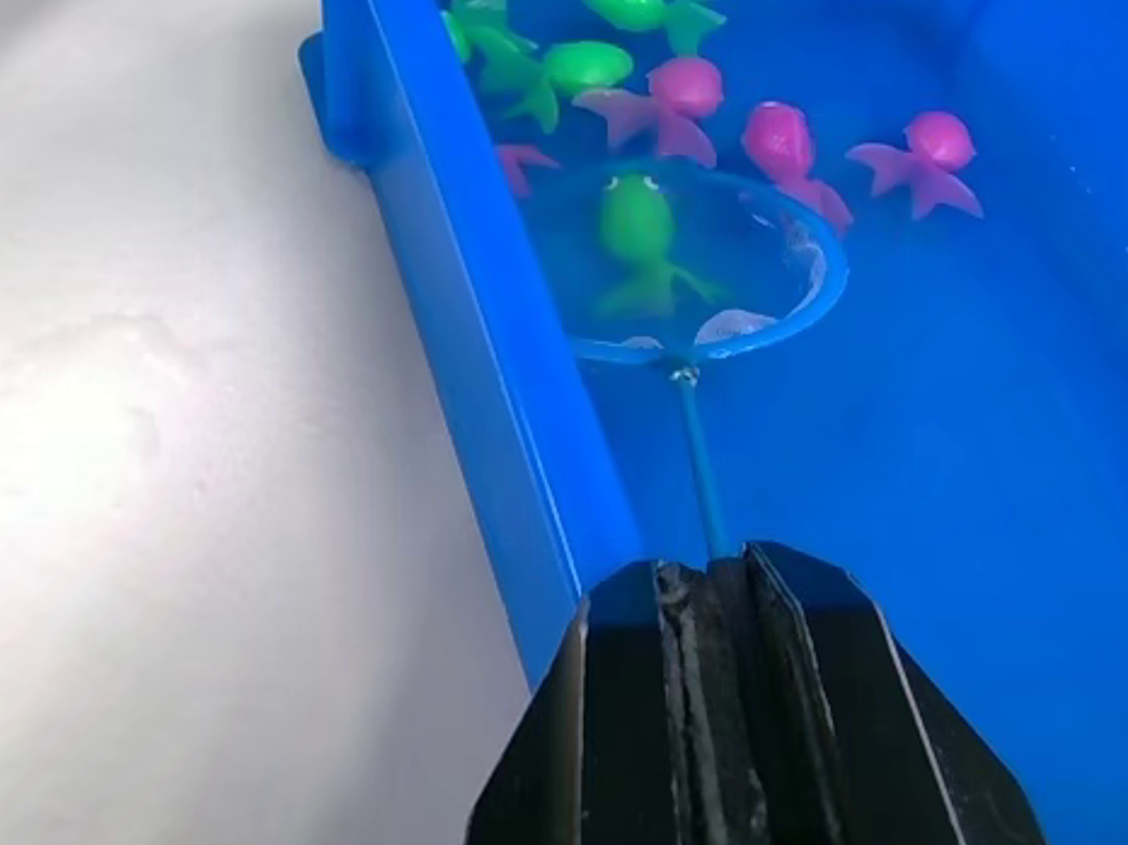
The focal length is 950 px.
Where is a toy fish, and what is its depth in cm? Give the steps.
Pixel: (683, 81)
Edge pixels: (574, 97), (712, 113)
Size in pixels = sqrt((712 - 574)**2 + (113 - 97)**2) = 139 px
Actual size ~ 3.5 cm
Distance from the camera = focal length * actual size / size in pixels = 950 * 3.5 / 139 = 23.9 cm
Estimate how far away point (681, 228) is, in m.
0.201
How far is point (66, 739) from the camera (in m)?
0.147
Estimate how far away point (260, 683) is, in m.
0.159
